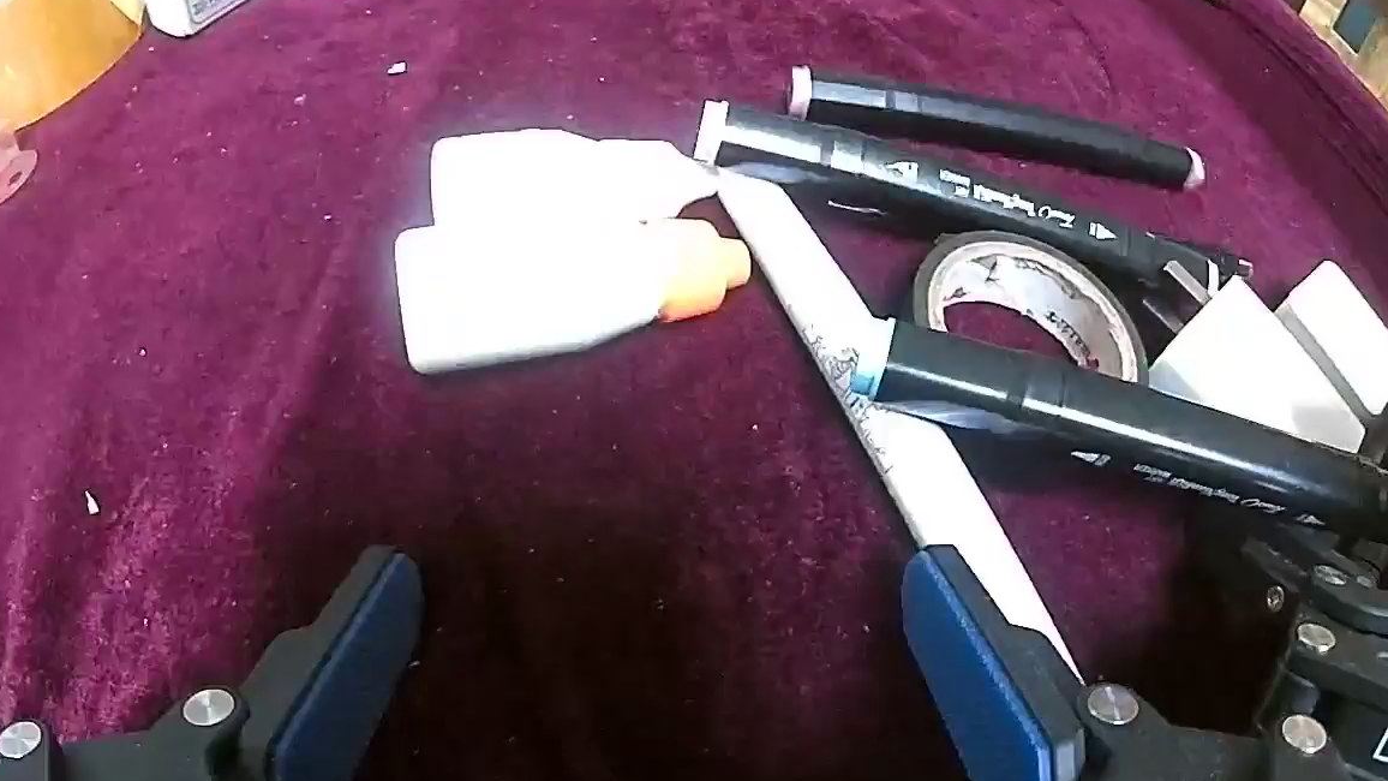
To put the tape roll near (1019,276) at the image centre by sliding the object itself, should it move left or right?

left

Turn the picture a quarter turn counterclockwise: would the white bottle near (486,293) be below or above the orange cap near (706,266)?

below

If this photo were mirrored horizontally, would the white bottle near (486,293) appear to the right or left of the orange cap near (706,266)?

right

